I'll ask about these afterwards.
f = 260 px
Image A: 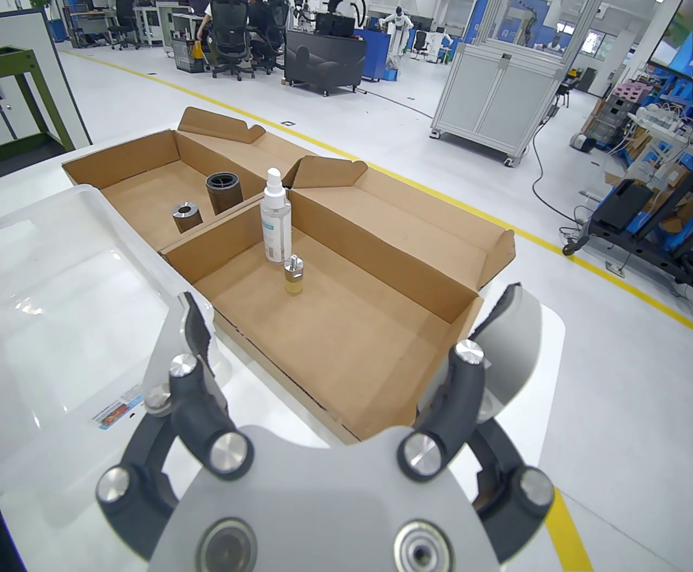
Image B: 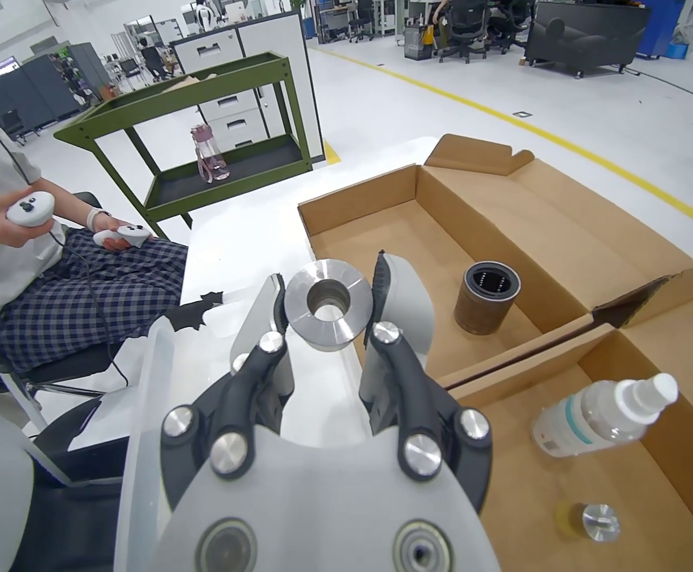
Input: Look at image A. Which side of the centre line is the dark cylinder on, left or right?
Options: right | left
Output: left
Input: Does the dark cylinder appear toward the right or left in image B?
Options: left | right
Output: right
